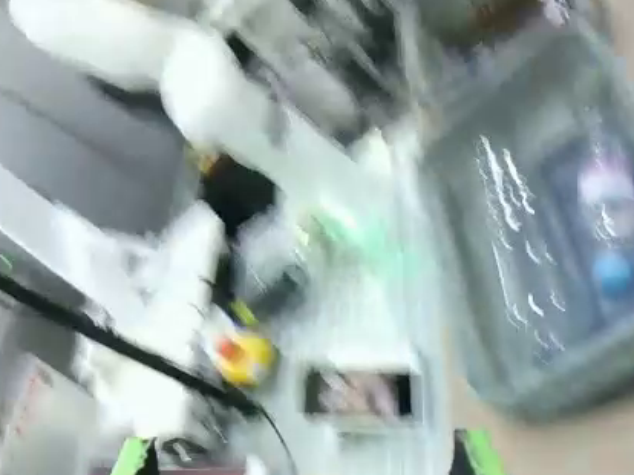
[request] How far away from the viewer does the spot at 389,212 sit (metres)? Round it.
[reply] The depth is 0.92 metres.
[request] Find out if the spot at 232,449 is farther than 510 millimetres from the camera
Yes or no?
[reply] yes
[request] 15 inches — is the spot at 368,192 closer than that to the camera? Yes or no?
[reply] no
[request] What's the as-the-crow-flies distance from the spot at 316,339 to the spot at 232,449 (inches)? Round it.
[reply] Approximately 10 inches.
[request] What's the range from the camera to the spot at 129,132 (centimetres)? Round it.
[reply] Its depth is about 419 centimetres.
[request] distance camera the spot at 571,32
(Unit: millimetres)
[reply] 434 millimetres from the camera.
